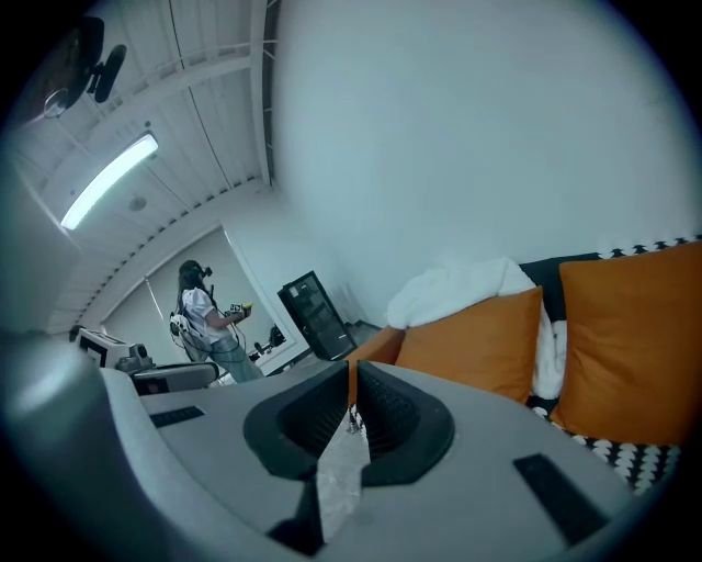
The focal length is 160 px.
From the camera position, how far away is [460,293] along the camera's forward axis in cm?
47.8

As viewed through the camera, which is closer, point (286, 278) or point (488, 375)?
point (488, 375)

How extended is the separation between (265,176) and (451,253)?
9.116 ft

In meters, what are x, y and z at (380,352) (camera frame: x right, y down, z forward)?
(0.136, 0.345, 0.718)

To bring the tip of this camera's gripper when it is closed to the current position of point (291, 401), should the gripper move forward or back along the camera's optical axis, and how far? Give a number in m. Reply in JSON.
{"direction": "back", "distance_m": 0.050}

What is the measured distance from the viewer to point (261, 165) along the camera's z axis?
75.23 inches

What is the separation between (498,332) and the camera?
12.92 inches

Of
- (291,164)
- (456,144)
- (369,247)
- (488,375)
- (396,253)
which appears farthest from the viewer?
(291,164)

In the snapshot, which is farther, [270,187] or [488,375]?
[270,187]

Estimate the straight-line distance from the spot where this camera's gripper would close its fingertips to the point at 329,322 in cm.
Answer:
175.3

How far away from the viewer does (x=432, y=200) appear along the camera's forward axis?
562mm

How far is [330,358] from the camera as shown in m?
1.797

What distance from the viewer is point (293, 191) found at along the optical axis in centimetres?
190.7

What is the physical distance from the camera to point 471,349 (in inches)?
14.61

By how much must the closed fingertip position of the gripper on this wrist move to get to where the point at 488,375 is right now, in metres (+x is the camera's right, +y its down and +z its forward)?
(0.344, 0.186, 0.192)

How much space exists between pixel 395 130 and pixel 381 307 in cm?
134.3

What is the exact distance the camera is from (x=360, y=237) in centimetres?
117.7

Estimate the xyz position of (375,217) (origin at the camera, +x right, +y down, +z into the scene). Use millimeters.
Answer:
(145, -347, 914)

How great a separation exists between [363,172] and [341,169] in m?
0.217

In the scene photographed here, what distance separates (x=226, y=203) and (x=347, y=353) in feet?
9.435

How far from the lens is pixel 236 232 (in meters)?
2.220

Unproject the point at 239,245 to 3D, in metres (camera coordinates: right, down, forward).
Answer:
(-1.699, -0.503, 2.234)

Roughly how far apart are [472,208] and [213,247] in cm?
318.8

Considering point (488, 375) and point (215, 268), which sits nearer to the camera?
point (488, 375)

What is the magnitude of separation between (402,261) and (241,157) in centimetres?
254.2

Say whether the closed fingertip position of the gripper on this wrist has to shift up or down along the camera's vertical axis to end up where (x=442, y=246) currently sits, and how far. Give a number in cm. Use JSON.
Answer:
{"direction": "up", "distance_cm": 18.6}

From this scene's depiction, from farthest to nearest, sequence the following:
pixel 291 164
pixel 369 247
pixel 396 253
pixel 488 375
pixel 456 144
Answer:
pixel 291 164
pixel 369 247
pixel 396 253
pixel 456 144
pixel 488 375
